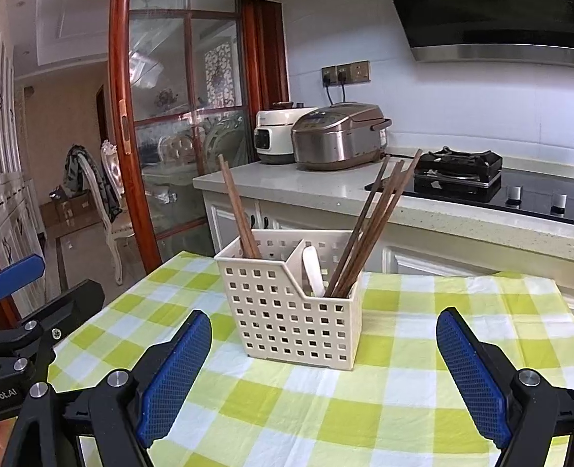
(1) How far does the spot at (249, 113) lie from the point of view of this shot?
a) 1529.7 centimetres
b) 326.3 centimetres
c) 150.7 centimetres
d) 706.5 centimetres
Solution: c
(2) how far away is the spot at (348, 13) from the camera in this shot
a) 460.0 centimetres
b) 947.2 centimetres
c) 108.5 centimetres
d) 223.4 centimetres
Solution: c
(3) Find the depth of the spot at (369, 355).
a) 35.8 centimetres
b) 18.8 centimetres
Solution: a
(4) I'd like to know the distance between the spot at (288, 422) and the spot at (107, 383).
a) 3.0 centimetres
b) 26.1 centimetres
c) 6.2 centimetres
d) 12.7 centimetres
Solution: b
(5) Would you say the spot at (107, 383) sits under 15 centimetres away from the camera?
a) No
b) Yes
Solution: b
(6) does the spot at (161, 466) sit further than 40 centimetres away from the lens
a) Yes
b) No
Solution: b
